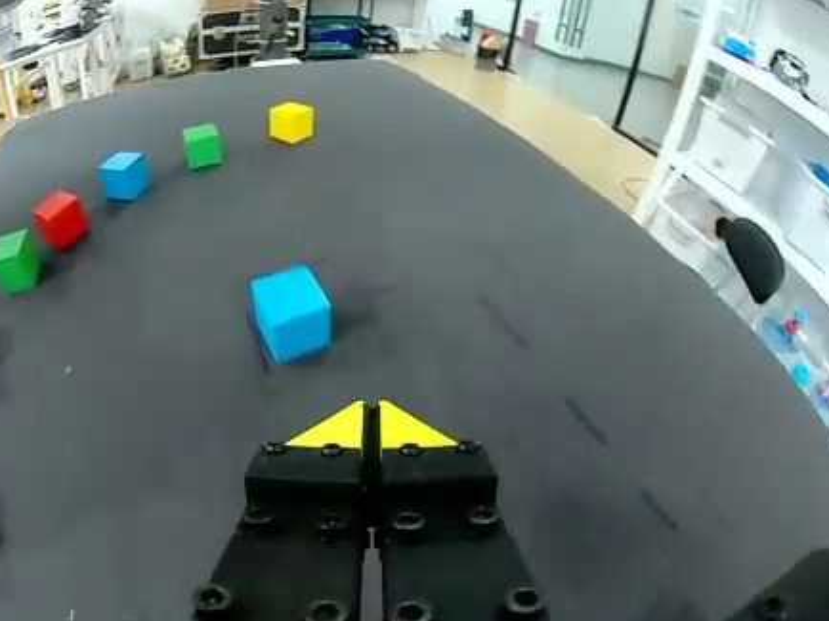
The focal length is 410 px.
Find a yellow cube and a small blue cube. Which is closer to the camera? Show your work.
Yellow cube: at (291, 121), depth ≈ 35.9 cm
Small blue cube: at (291, 302), depth ≈ 18.1 cm
Comparison: 18.1 < 35.9
Closer to the camera: small blue cube
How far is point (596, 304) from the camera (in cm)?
24.3
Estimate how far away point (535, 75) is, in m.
3.730
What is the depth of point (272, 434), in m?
0.159
